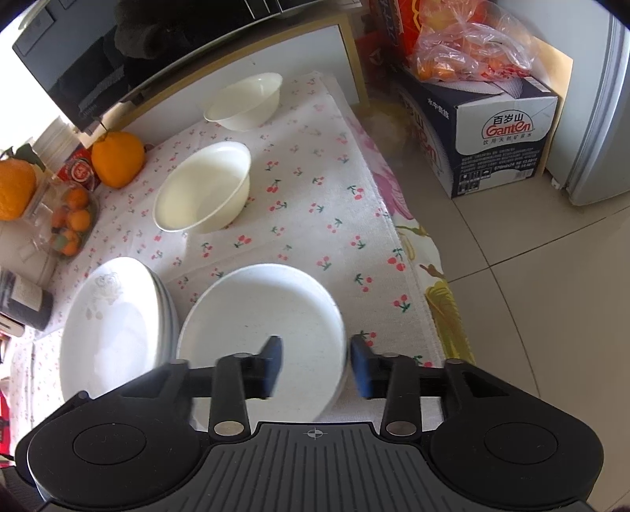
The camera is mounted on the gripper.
Operator: Distance of the large white bowl near [268, 327] from the lens?
Robot: 170 millimetres
Operator: How far is pixel [92, 224] away from pixel [490, 114]?
Robot: 689 millimetres
Operator: Give me the depth of the small cream bowl near [246, 101].
Robot: 361 millimetres
Operator: Pixel [343, 419] nearer to the lens than pixel [283, 224]? Answer yes or no.
Robot: Yes
